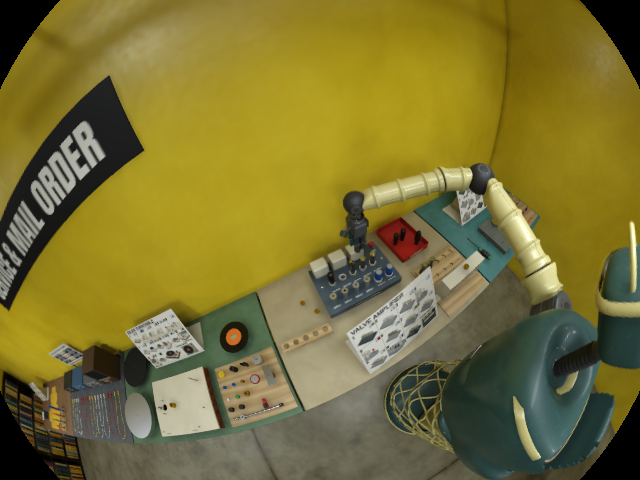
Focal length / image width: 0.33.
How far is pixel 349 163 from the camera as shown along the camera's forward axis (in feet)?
2.93

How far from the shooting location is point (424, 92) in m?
0.78

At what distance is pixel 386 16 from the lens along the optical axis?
46.8cm

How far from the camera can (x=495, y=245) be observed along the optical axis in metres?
1.01

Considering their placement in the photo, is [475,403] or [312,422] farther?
[312,422]

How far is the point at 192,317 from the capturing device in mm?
1068

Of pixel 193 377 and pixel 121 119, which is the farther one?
pixel 193 377

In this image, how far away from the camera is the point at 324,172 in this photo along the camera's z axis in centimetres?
86.9

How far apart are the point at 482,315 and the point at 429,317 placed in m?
1.25

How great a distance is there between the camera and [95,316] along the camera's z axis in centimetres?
68.7

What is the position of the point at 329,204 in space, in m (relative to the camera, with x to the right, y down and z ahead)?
(0.045, -0.168, 0.999)

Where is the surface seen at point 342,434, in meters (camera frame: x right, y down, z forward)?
(0.170, 1.468, 1.129)

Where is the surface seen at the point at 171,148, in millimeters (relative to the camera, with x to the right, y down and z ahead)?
(-480, -296, 528)

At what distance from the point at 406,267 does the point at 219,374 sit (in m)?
1.12

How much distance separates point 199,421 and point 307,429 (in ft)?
3.14

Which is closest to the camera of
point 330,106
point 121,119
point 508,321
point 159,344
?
point 121,119

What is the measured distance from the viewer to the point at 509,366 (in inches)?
9.35

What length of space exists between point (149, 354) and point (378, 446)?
168.1 cm

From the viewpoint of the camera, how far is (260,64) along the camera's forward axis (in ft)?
1.59

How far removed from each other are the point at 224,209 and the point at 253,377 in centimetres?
76.1

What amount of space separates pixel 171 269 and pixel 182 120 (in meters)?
0.65

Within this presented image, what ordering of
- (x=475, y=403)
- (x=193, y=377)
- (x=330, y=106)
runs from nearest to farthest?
(x=475, y=403), (x=330, y=106), (x=193, y=377)

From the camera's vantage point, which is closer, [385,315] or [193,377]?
[385,315]
